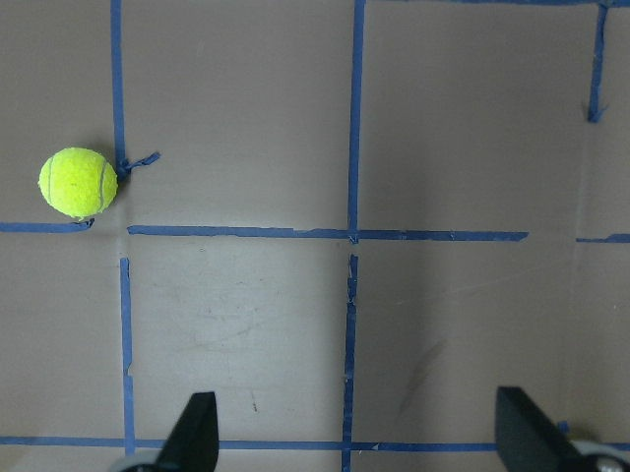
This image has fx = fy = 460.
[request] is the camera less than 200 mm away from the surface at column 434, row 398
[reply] nope
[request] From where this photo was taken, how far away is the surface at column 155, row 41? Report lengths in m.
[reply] ~0.453 m
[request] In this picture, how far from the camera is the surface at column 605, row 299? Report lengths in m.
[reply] ~0.494 m
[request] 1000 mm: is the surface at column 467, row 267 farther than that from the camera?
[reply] nope
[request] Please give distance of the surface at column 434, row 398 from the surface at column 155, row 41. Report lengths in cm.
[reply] ~47.8 cm
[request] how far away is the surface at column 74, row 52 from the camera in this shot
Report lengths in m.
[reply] ~0.453 m
